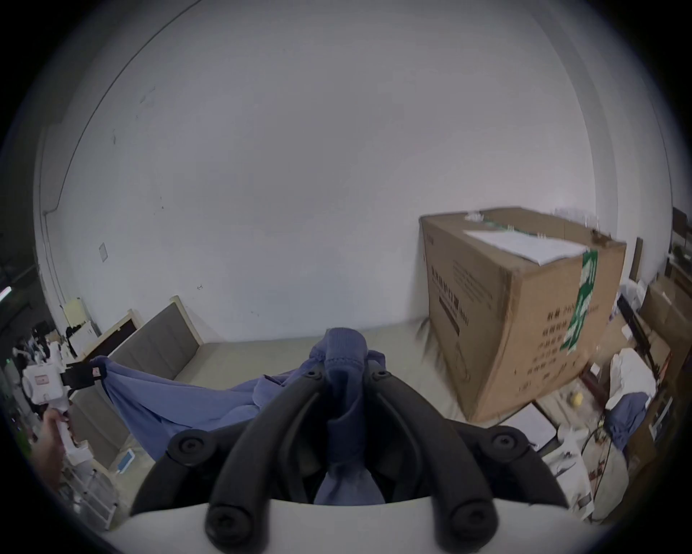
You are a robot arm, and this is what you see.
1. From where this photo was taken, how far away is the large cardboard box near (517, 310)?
0.282 m
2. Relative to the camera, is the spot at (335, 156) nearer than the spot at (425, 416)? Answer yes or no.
no
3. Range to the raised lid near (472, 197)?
no raised lid visible
